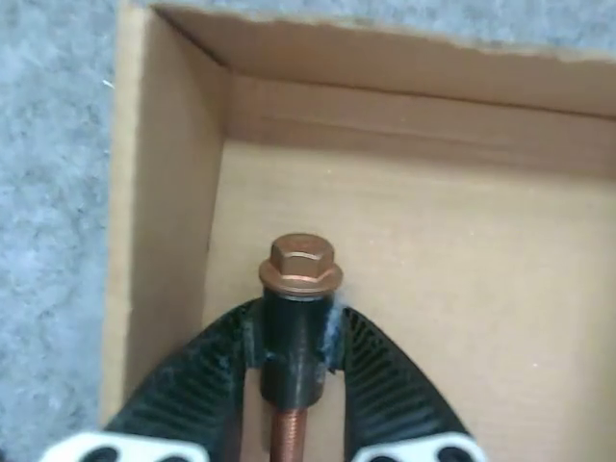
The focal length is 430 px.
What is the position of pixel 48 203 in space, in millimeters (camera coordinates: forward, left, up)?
(129, 80, 8)

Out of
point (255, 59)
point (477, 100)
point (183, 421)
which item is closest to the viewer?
point (183, 421)

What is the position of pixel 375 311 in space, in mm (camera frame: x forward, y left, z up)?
(134, -18, -25)

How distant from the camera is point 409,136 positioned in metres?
0.126

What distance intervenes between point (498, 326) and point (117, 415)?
108 mm

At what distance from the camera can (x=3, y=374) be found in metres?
0.137

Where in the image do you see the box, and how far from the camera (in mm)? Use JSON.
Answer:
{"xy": [165, 192], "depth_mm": 89}

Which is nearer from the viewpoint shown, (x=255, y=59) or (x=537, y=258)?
(x=255, y=59)

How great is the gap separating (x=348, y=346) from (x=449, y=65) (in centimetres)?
6.8

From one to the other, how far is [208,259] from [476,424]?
0.329ft

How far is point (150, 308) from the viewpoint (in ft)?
0.296

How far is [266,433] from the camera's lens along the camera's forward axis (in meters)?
0.140

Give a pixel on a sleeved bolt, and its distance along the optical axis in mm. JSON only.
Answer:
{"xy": [300, 265], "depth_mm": 104}

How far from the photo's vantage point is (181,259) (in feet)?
0.345

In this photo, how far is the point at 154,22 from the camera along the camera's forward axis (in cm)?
7.3

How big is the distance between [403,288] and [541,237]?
1.73 inches

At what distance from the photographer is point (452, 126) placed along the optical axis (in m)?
0.126

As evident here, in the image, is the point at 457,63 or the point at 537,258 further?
the point at 537,258

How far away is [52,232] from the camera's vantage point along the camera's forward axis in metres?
0.130
